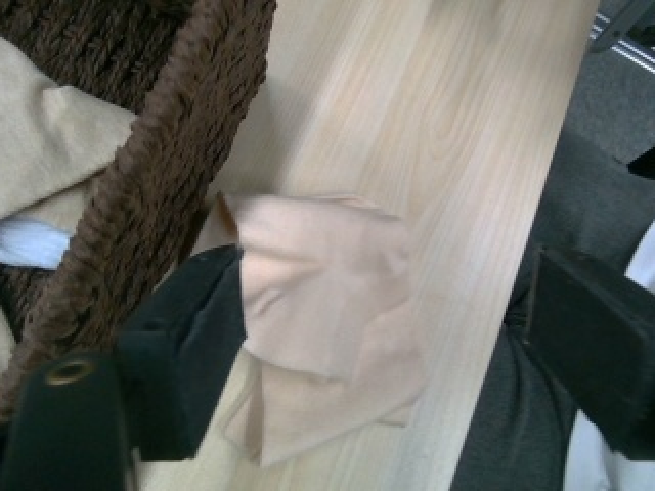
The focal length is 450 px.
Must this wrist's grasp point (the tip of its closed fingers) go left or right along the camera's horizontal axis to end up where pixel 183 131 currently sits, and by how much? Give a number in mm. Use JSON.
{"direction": "left", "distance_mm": 54}

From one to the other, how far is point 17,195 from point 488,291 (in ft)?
0.748

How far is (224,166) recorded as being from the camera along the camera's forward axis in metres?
0.226

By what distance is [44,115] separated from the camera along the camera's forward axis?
0.181m

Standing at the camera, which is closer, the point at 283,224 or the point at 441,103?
the point at 283,224

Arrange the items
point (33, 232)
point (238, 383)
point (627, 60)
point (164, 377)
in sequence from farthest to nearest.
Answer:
point (627, 60)
point (238, 383)
point (33, 232)
point (164, 377)

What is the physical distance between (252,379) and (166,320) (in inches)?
5.96

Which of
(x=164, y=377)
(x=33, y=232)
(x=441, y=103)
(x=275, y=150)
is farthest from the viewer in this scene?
(x=441, y=103)

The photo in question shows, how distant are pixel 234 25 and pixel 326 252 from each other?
114mm

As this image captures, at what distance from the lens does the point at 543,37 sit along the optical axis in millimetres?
281

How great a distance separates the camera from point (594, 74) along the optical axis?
1.043 metres

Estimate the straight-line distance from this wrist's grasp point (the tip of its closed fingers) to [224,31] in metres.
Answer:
0.079

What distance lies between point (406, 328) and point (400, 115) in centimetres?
11.9

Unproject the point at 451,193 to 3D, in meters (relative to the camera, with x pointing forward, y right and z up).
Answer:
(0.251, 0.071, 0.030)

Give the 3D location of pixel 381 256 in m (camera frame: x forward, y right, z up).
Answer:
(0.235, 0.029, -0.006)

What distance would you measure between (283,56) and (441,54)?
96 mm

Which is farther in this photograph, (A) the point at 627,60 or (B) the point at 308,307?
(A) the point at 627,60

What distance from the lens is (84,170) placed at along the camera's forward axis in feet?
0.599

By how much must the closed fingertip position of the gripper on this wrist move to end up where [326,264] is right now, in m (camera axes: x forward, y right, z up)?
(0.105, -0.014, -0.002)

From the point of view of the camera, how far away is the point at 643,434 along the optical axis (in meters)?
0.068

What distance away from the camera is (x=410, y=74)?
0.257m

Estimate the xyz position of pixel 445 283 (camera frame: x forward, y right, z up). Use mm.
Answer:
(241, 65, -21)

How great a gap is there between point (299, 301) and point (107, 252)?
0.110 metres

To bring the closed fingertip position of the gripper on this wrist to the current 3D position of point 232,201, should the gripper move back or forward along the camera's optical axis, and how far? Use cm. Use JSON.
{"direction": "forward", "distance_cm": 8.6}

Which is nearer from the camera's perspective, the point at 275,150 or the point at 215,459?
the point at 215,459

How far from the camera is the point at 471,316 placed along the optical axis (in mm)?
241

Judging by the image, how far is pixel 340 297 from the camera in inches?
8.84
